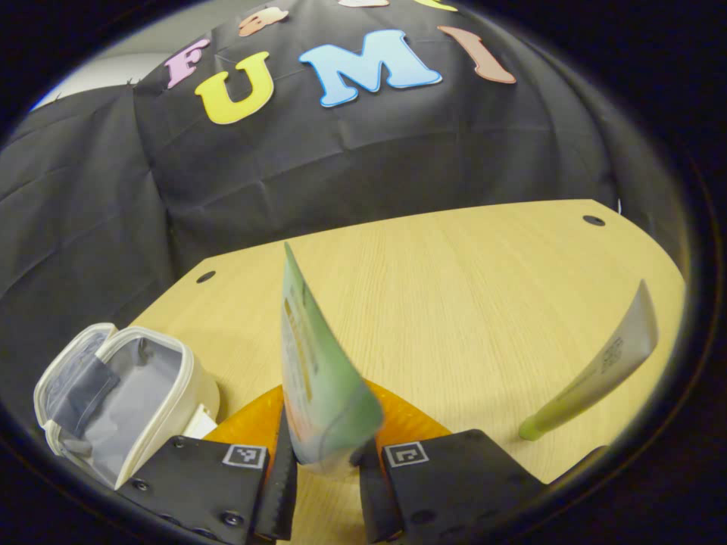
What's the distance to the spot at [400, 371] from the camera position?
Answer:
Somewhere near 0.208m.
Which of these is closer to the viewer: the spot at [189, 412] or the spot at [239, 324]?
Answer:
Should be the spot at [189, 412].
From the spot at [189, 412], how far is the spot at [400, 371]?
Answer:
Just about 0.189m.
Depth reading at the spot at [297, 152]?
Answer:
Around 0.697m.
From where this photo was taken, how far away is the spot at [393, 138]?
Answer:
It's 0.625m away.
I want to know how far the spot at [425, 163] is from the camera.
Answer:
I'd estimate 0.646m.
